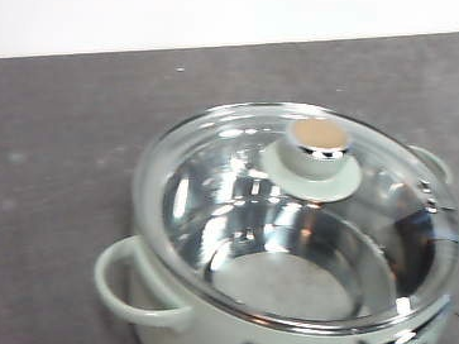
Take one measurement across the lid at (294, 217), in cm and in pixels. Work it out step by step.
Physical size ≈ 22.9 cm
Edges: (141, 162), (450, 273)
Size in the image = √((450 − 141)² + (273 − 162)²) = 328 px
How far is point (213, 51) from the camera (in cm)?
81.2
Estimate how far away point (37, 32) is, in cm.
70.6
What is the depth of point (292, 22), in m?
0.858
